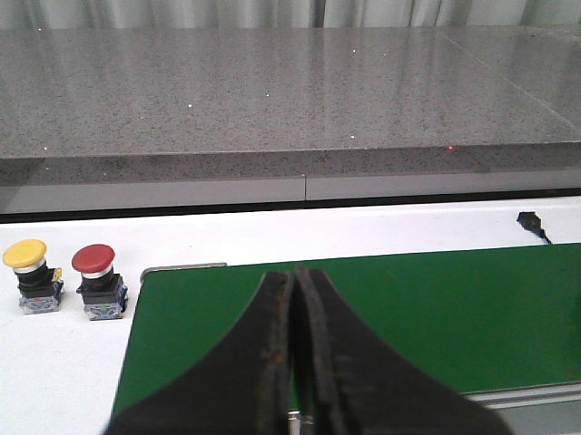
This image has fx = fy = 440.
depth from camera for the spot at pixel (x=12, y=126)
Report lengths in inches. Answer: It's about 24.3 inches away.
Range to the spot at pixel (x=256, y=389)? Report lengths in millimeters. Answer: Maybe 63 millimeters.
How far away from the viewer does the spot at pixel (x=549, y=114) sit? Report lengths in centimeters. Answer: It's roughly 66.5 centimeters from the lens.
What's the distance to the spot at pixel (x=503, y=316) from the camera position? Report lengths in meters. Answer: It's roughly 0.378 meters from the lens.
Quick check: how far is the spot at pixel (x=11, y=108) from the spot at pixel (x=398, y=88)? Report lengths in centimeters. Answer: Around 60.6 centimeters, point to point.
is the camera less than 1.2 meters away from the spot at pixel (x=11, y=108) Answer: Yes.
